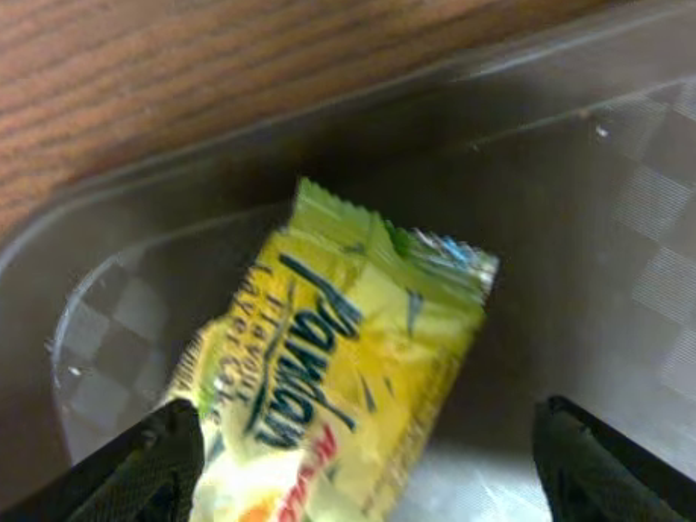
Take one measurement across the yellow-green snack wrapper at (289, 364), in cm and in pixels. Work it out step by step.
Actual size: about 5.3 cm
Opposite edges: (207, 326), (431, 430)
Size in the image = sqrt((431 - 207)^2 + (430 - 326)^2) = 247 px
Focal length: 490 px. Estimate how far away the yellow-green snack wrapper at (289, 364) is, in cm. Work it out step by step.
Depth = focal length * actual size / size in the image = 490 * 5.3 / 247 = 10.5 cm
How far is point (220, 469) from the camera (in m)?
0.105
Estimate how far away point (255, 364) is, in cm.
10.5
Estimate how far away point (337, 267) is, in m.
0.098
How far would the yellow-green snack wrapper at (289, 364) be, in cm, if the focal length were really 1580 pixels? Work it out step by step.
Depth = focal length * actual size / size in the image = 1580 * 5.3 / 247 = 33.9 cm
